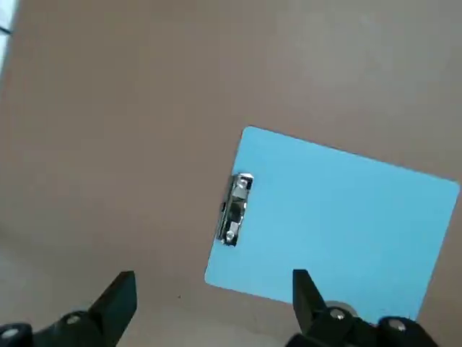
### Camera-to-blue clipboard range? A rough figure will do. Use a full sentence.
The photo places the blue clipboard at a depth of 38 cm.

